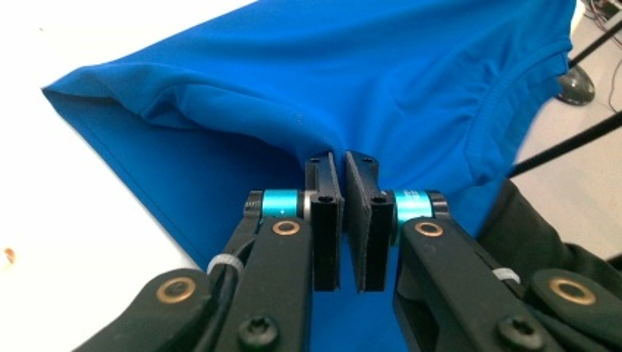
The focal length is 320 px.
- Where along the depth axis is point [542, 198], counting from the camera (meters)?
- approx. 1.191 meters
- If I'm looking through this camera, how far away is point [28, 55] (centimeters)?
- approx. 17.7 centimeters
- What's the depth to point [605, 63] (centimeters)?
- approx. 193.0 centimeters
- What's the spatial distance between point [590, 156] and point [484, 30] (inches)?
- approx. 64.4 inches
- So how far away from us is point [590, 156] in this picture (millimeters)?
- approx. 1403 millimeters
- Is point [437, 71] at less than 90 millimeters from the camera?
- no
